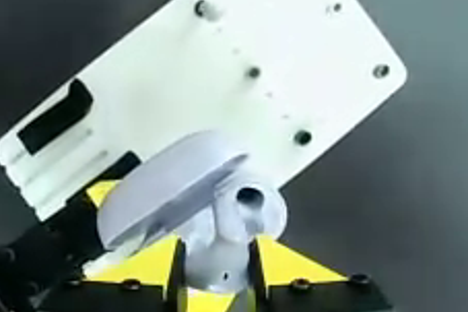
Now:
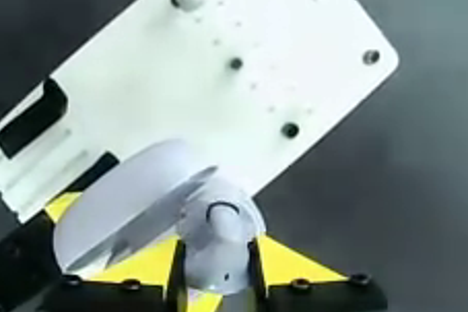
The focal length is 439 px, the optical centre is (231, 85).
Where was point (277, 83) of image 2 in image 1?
[291, 93]
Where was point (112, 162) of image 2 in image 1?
[134, 160]
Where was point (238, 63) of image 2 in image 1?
[255, 72]
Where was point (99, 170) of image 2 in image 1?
[125, 166]
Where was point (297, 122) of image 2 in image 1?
[310, 130]
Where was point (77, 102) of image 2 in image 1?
[100, 103]
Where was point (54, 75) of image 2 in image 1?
[80, 76]
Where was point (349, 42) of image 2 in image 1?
[360, 56]
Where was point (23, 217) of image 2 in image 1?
[44, 212]
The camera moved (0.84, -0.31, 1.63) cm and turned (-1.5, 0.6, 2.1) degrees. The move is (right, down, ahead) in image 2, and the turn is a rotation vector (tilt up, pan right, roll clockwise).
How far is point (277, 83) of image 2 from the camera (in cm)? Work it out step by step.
Same point in image 1: (291, 93)
Lens distortion: small
Corrected for the turn = (291, 93) rotated by (1.5, -0.6, -2.1) degrees = (286, 79)
Parallax in x = 286 − 277 = 9 px, too small to triangulate
Estimated depth ≈ 30.6 cm
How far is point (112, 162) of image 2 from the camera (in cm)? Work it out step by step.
Same point in image 1: (134, 160)
Lens distortion: too large to triangulate
Estimated depth ≈ 26.9 cm
